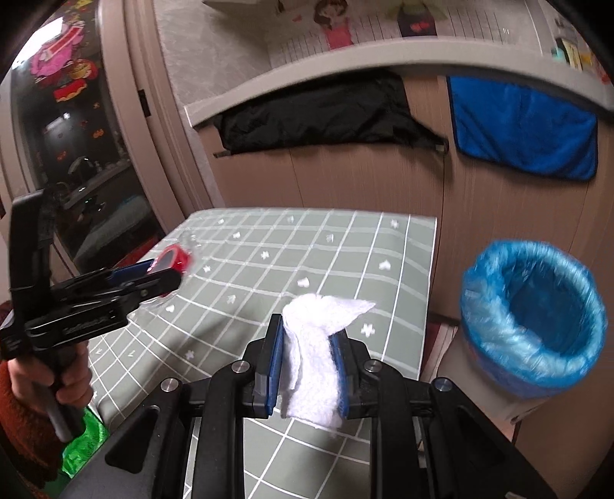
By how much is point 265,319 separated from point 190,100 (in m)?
1.017

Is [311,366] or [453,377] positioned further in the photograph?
[453,377]

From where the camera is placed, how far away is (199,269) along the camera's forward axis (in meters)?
0.394

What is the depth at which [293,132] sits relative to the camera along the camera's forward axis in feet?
1.857

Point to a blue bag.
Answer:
[533, 311]

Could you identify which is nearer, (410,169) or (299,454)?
(299,454)

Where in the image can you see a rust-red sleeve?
(21, 409)

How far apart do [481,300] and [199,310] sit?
367 millimetres

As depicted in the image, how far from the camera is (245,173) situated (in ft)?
2.743

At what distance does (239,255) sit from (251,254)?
0.079 ft

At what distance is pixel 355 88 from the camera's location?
41.7 cm

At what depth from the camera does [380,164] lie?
505 millimetres

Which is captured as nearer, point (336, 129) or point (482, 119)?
point (482, 119)

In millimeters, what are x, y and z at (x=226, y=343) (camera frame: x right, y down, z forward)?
(-93, 99, 256)

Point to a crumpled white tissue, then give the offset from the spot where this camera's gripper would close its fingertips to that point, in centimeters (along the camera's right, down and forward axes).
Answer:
[314, 345], offset (0.3, 0.2, -2.8)

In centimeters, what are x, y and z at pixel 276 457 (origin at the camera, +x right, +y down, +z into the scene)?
(-2.4, 16.7, 14.6)

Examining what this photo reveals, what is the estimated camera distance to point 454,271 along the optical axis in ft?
1.756

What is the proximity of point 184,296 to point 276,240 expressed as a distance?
7.15 inches

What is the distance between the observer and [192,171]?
897 millimetres

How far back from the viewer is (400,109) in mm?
387
